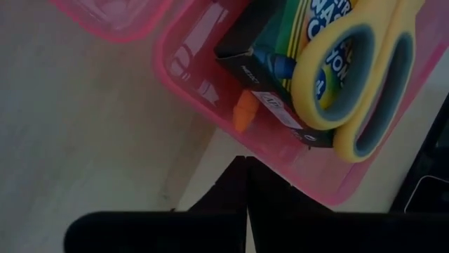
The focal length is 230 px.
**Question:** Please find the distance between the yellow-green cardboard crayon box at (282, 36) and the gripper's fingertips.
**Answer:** 2.4 in.

